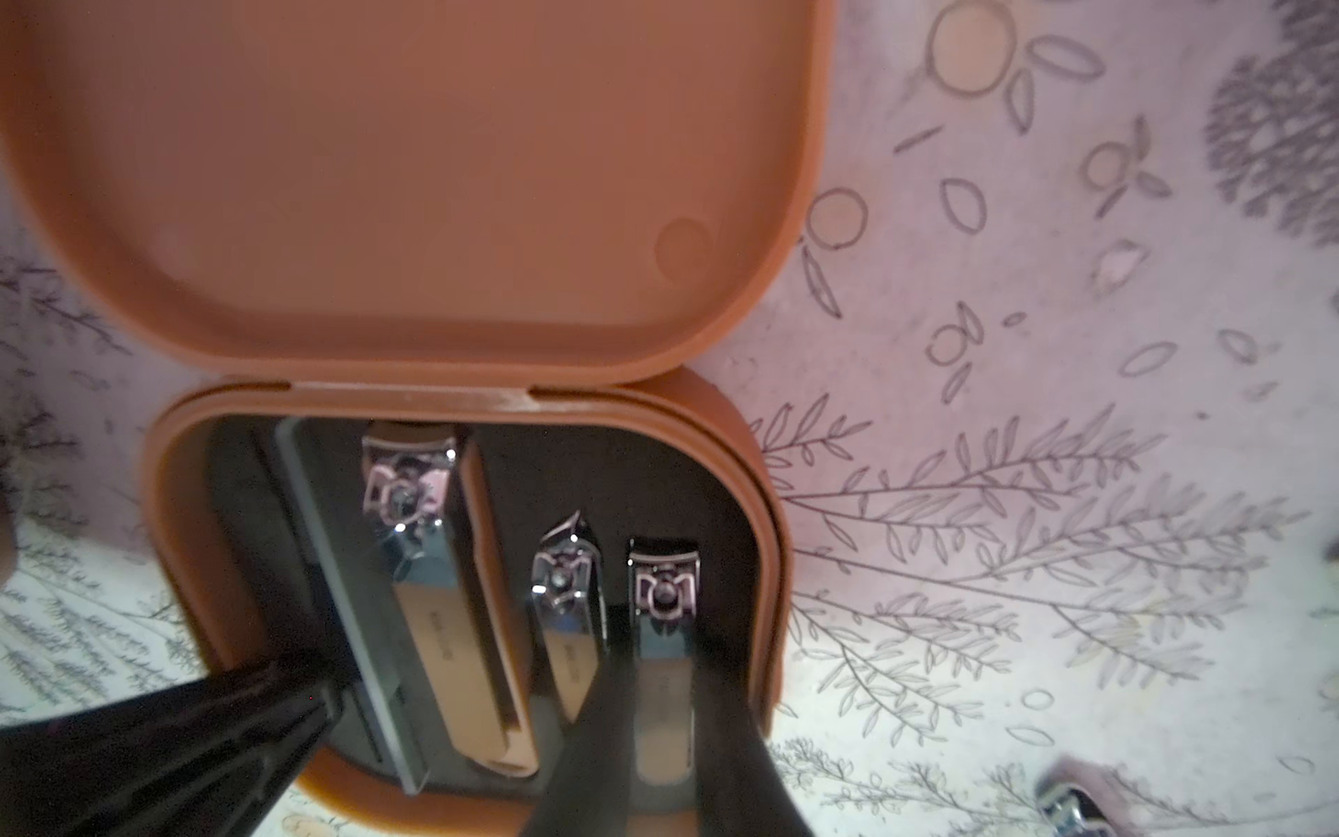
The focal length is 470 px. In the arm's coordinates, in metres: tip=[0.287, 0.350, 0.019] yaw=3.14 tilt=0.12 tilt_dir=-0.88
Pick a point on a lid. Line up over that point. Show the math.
Lid: pixel (405, 166)
Spot straight below the gripper: (664, 680)
Offset right in the picture ≈ -0.037 m
Offset up in the picture ≈ 0.087 m
Picture right, in the arm's axes = (cos(yaw), sin(yaw)) = (cos(3.14), sin(3.14)) = (-1.000, 0.002)
Picture up, in the arm's axes = (-sin(yaw), cos(yaw)) = (-0.002, -1.000)
Move = offset right * picture right + offset up * picture up = -0.037 * (-1.000, 0.002) + 0.087 * (-0.002, -1.000) = (0.037, -0.087) m
Goal = tip + move = (0.287, 0.350) + (0.037, -0.087) = (0.324, 0.263) m
Length of the move = sqrt(0.037^2 + (-0.087)^2) = 0.095 m
Lined up before the move (within 0.02 m)? 0.095 >= 0.02, so no
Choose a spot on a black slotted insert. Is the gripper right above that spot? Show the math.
Black slotted insert: pixel (637, 478)
Spot straight below the gripper: (664, 680)
Offset right in the picture ≈ -0.005 m
Offset up in the picture ≈ 0.042 m
Picture right, in the arm's axes = (cos(yaw), sin(yaw)) = (cos(3.14), sin(3.14)) = (-1.000, 0.002)
Picture up, in the arm's axes = (-sin(yaw), cos(yaw)) = (-0.002, -1.000)
Move = offset right * picture right + offset up * picture up = -0.005 * (-1.000, 0.002) + 0.042 * (-0.002, -1.000) = (0.005, -0.042) m
Goal = tip + move = (0.287, 0.350) + (0.005, -0.042) = (0.292, 0.308) m
Length of the move = sqrt(0.005^2 + (-0.042)^2) = 0.042 m
Lined up (within 0.02 m)? 0.042 >= 0.02, so no
